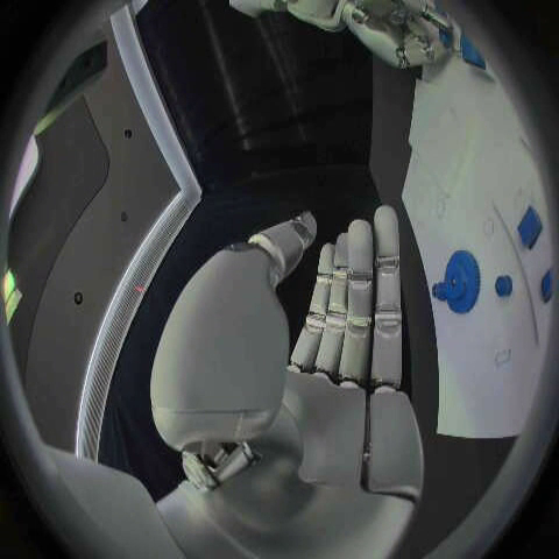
**Estimate the camera's range to the spot at pixel <305, 141>. Roughly is fine.**
83 centimeters

**Does the spot at pixel <168, 213> lie beyond 60 centimeters of the camera?**
Yes

**So how far away from us is the spot at pixel <242, 161> in this picture? Roughly is fine.**
106 centimeters

